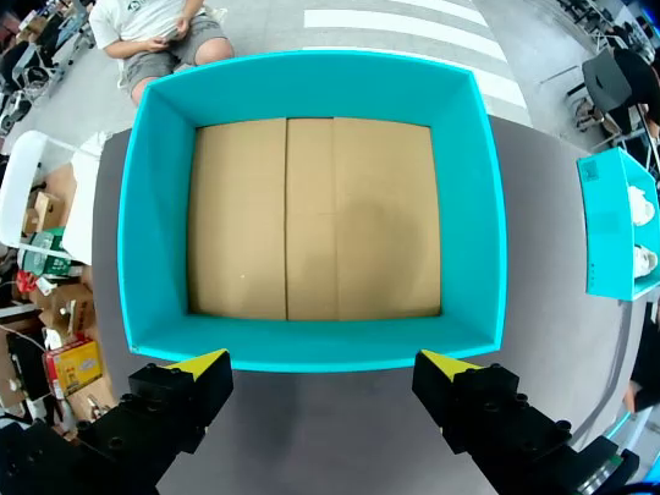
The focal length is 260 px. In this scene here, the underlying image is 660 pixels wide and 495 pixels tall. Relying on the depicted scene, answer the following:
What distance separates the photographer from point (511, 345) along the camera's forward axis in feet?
1.125

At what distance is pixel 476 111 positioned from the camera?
0.706 feet

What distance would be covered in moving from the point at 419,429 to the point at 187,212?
0.501 metres

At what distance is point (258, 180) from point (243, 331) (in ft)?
0.643

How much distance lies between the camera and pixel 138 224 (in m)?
0.221

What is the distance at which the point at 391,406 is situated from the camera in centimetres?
33.4

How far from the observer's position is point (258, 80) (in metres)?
0.242

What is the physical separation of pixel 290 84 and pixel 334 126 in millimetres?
97

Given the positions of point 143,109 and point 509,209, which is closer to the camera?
point 143,109

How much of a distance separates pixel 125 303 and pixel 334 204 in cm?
27.4

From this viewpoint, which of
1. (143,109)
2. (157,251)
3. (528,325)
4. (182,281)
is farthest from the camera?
(528,325)

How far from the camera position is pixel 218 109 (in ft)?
0.956

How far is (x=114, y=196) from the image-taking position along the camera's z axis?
1.088 ft

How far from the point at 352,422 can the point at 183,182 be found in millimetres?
434

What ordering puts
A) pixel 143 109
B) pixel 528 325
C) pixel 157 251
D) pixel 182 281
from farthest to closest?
pixel 528 325, pixel 182 281, pixel 157 251, pixel 143 109

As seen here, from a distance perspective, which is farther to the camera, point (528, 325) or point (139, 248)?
point (528, 325)

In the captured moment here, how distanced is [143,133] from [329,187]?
24.4cm

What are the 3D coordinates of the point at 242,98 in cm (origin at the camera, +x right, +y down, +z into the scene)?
(-10.9, -18.9, 27.4)

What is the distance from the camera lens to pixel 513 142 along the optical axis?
0.354 metres

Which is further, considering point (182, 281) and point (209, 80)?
point (182, 281)

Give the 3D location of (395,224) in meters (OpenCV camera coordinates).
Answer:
(0.087, -0.031, 0.336)

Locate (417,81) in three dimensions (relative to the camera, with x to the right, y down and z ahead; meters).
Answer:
(0.101, -0.191, 0.240)

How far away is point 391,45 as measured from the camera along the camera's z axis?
1.134 metres
